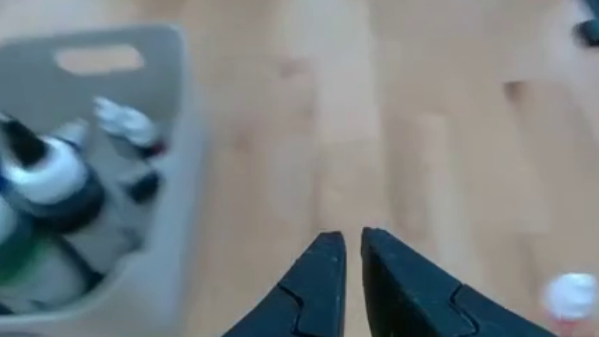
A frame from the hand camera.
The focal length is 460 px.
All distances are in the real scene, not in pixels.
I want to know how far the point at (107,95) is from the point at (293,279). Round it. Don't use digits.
twenty-seven centimetres
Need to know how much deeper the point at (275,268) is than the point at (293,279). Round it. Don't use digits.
nineteen centimetres
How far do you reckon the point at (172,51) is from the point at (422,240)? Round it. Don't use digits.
nineteen centimetres
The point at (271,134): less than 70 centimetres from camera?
yes
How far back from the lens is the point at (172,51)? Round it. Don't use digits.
twenty-eight centimetres
